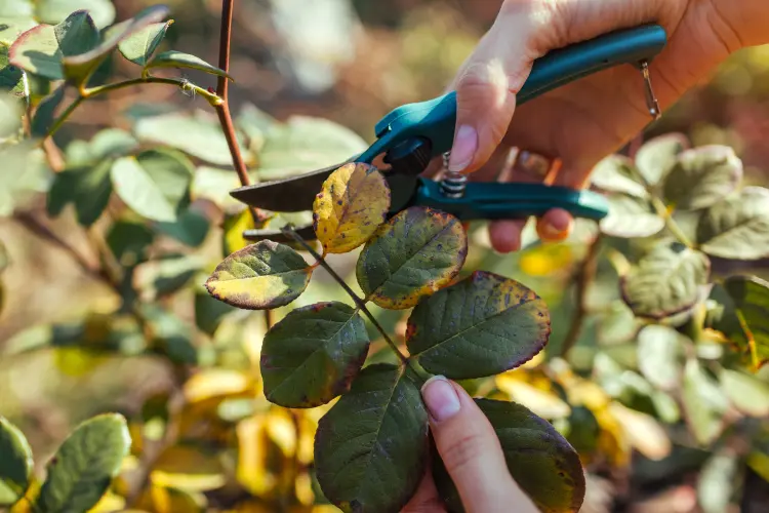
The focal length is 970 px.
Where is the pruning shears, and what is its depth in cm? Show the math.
Location: (437, 139)
Edge pixels: (246, 231), (664, 43)
Span in the image = sqrt((664 - 246)**2 + (231 - 43)**2) = 458 px
True span ~ 21.0 cm
Distance from the camera = focal length * true span / span in the image = 970 * 21.0 / 458 = 44.5 cm
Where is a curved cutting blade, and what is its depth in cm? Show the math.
Location: (285, 192)
Edge pixels: (233, 197), (346, 162)
Span in the image = sqrt((346 - 233)**2 + (197 - 162)**2) = 118 px
True span ~ 5.0 cm
Distance from the camera = focal length * true span / span in the image = 970 * 5.0 / 118 = 41.1 cm
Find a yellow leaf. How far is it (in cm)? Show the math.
Location: (260, 277)
Edge pixels: (205, 285), (313, 268)
Span in the image = sqrt((313 - 205)**2 + (285 - 268)**2) = 109 px
True span ~ 4.0 cm
Distance from the camera = focal length * true span / span in the image = 970 * 4.0 / 109 = 35.6 cm
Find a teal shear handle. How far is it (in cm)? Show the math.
Location: (534, 86)
Edge pixels: (356, 160), (663, 31)
Span in the image = sqrt((663 - 356)**2 + (160 - 31)**2) = 333 px
True span ~ 15.2 cm
Distance from the camera = focal length * true span / span in the image = 970 * 15.2 / 333 = 44.3 cm
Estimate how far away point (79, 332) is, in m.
0.579
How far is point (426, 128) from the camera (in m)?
0.422
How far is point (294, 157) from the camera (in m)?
0.491
